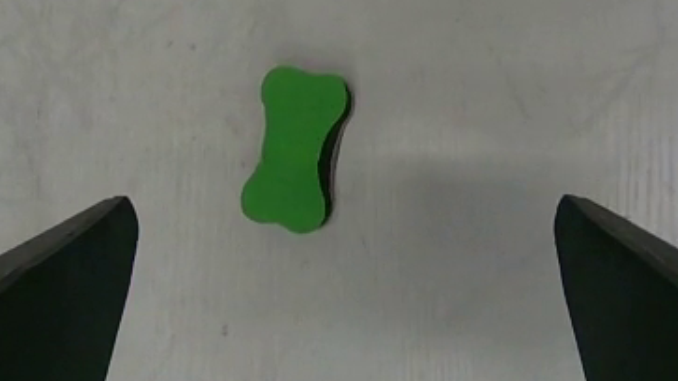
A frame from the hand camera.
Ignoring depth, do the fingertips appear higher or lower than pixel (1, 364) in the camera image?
higher
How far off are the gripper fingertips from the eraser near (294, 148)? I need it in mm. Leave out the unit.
174
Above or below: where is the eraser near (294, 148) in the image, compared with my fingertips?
above
